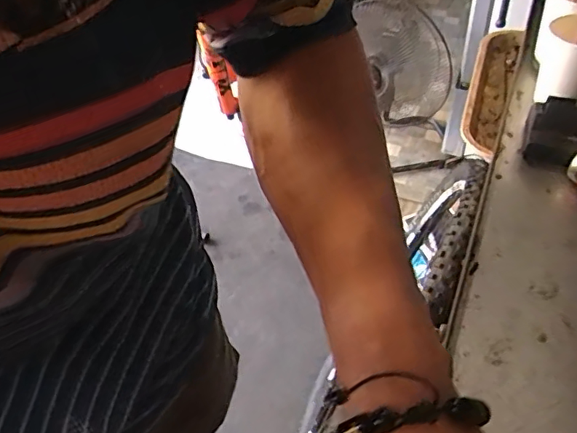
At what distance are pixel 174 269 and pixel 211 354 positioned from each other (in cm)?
15.1

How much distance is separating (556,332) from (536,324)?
0.014 metres

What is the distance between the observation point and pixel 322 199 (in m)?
0.248

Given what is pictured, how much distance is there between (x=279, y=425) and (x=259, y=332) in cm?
25.9

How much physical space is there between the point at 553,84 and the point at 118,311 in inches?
19.12

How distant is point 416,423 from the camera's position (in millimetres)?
184

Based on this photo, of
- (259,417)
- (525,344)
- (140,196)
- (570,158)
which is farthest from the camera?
(259,417)

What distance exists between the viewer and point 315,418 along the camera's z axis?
4.018 ft

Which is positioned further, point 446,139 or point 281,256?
point 446,139

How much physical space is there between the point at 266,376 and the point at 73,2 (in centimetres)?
126.3

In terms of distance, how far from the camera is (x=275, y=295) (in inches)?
58.21

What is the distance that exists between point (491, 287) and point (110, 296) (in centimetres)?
30.3

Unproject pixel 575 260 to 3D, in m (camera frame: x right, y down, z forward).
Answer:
(0.237, 0.037, 0.438)

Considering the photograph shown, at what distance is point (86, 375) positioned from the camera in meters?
0.375

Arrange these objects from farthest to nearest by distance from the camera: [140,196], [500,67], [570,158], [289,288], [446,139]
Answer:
[446,139] > [289,288] > [500,67] > [570,158] > [140,196]

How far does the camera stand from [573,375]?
37.0 cm

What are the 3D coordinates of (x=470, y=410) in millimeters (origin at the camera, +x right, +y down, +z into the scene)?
(68, 72, 197)

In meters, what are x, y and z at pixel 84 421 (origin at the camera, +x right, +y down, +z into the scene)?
(-0.146, 0.147, 0.367)

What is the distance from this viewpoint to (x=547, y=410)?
1.164ft

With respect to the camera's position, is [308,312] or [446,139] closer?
[308,312]

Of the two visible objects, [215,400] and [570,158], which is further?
[215,400]

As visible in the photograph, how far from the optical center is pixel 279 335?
1402 millimetres

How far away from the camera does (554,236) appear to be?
463mm
